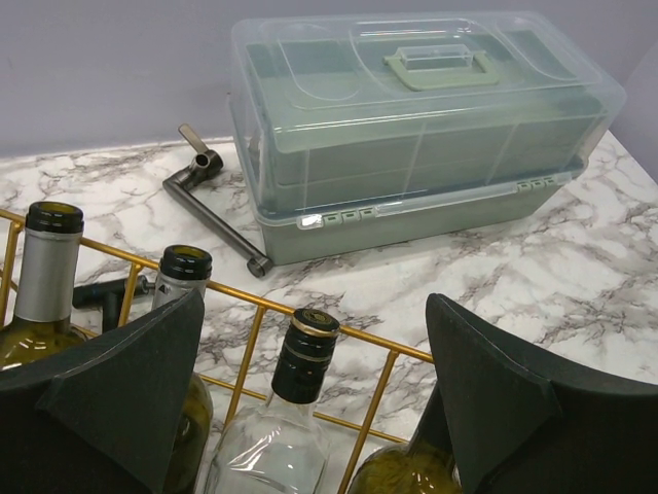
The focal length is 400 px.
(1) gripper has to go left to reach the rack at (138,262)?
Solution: Yes
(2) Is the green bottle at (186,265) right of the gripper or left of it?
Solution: left
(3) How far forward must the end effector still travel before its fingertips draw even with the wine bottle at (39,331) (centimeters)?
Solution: 3.6
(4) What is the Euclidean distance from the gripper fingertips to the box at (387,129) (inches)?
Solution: 10.1
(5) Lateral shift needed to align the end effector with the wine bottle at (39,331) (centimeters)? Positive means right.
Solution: -16.9
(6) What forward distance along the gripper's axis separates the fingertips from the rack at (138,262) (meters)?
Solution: 0.076
